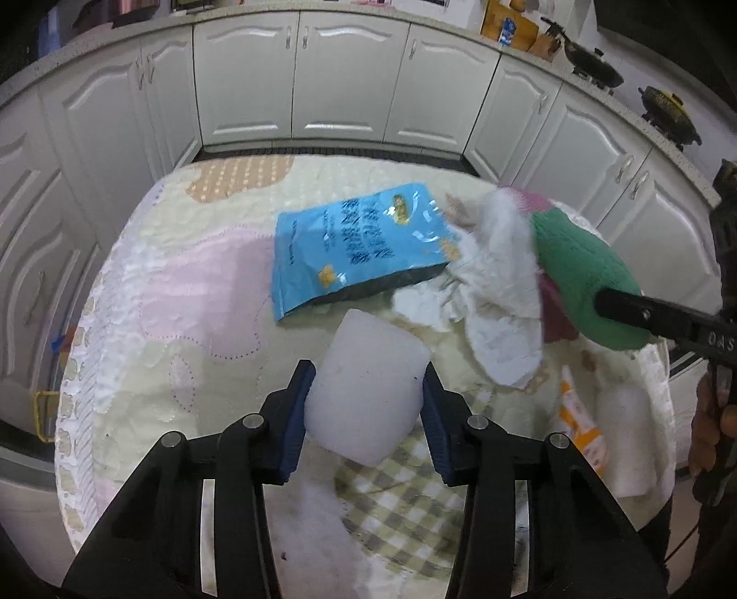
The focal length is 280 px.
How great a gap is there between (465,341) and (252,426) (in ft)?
0.453

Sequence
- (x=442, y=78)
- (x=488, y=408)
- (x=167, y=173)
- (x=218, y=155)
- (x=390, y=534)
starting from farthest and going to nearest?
1. (x=218, y=155)
2. (x=442, y=78)
3. (x=167, y=173)
4. (x=488, y=408)
5. (x=390, y=534)

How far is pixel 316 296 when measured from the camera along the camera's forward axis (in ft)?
0.507

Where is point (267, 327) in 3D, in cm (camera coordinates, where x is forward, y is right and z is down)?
(15.9, -5.7, 1.6)

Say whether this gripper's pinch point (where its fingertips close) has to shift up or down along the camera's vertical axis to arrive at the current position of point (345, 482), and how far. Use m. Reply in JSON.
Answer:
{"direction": "down", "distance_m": 0.054}

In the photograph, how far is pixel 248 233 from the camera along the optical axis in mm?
196

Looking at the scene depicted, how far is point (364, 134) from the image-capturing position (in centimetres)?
123.3

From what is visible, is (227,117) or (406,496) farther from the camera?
(227,117)

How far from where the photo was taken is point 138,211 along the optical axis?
195mm

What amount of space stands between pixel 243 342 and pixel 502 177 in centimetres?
130.7

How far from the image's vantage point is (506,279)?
0.586 feet

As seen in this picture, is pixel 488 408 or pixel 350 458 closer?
pixel 350 458

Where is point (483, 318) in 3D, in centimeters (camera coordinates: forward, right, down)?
(16.7, 7.5, 1.1)

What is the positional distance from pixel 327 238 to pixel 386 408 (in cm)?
10.5

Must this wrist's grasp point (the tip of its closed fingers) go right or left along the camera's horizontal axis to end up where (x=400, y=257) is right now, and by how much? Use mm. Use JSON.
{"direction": "right", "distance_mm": 22}

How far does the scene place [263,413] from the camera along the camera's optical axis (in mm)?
83

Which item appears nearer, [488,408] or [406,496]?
[406,496]

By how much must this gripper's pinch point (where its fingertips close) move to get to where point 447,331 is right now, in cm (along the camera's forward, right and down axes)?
(3.2, 4.9, -1.7)

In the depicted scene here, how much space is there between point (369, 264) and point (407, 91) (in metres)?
1.313

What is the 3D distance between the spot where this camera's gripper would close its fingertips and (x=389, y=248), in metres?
0.081

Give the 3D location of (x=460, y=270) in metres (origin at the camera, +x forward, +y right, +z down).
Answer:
(0.177, 0.063, -0.020)

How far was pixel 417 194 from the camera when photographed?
0.645ft

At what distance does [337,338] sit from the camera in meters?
0.110

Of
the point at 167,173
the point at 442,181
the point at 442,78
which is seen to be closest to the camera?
the point at 442,181

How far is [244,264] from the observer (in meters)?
0.181

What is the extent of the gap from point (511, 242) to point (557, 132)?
98.6cm
